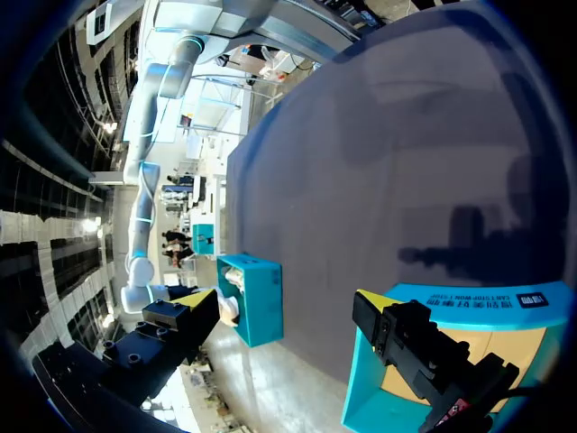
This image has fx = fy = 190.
How far is point 357,253 from me, looking through this camera?
1: 238 mm 2: 395 mm

2: 395 mm

How far is point 292,380 from me, looking through this camera?
1: 1863 mm 2: 3907 mm

1: 1863 mm

How far is point 323,152 from me, looking through this camera?
1: 716 mm 2: 485 mm 3: 1058 mm 4: 1562 mm

2: 485 mm

How far is point 260,107 from me, looking through this camera?
1: 2613 mm 2: 1401 mm

1: 2613 mm

How far is point 378,266 from me, looking through this camera?
1: 716 mm 2: 349 mm

2: 349 mm

How far is point 159,220 from me, looking through this camera?
1: 1369 mm 2: 6322 mm 3: 2280 mm 4: 3797 mm

2: 6322 mm

Compute the depth of point 318,76 in camera coordinates.
1: 935 mm 2: 484 mm 3: 130 mm 4: 250 mm

2: 484 mm

What is the direct line distance between point 378,266 and point 323,152?
1: 320 mm 2: 222 mm 3: 462 mm

1: 320 mm

